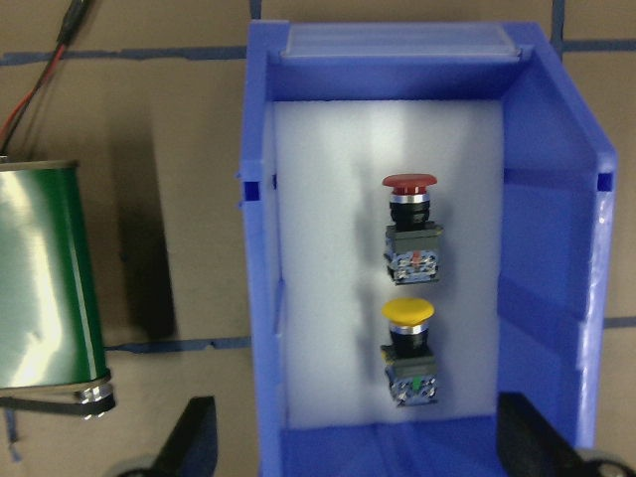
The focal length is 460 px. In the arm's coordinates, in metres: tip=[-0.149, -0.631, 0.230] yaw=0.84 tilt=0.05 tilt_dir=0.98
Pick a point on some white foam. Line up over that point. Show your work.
White foam: pixel (339, 148)
Going straight down, the gripper lands at: (323, 285)
Error right in the image ≈ 0.013 m
Error up in the image ≈ 0.106 m
Image right, in the arm's axes = (cos(yaw), sin(yaw)) = (cos(0.84), sin(0.84)) = (0.667, 0.745)
Image up, in the arm's axes = (-sin(yaw), cos(yaw)) = (-0.745, 0.667)
Move = error right × image right + error up × image up = 0.013 × (0.667, 0.745) + 0.106 × (-0.745, 0.667) = (-0.070, 0.080) m
Target = tip + move = (-0.149, -0.631) + (-0.070, 0.080) = (-0.219, -0.551) m
Distance to move = √((-0.070)² + 0.080²) = 0.106 m
Lined up to begin with (within 0.02 m)? 0.106 ≥ 0.02, so no
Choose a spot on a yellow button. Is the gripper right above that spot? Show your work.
Yellow button: pixel (407, 312)
Going straight down, the gripper lands at: (323, 285)
Error right in the image ≈ 0.060 m
Error up in the image ≈ -0.016 m
Image right, in the arm's axes = (cos(yaw), sin(yaw)) = (cos(0.84), sin(0.84)) = (0.667, 0.745)
Image up, in the arm's axes = (-sin(yaw), cos(yaw)) = (-0.745, 0.667)
Move = error right × image right + error up × image up = 0.060 × (0.667, 0.745) + (-0.016) × (-0.745, 0.667) = (0.052, 0.034) m
Target = tip + move = (-0.149, -0.631) + (0.052, 0.034) = (-0.097, -0.597) m
Distance to move = √(0.052² + 0.034²) = 0.062 m
Lined up (within 0.02 m)? 0.062 ≥ 0.02, so no
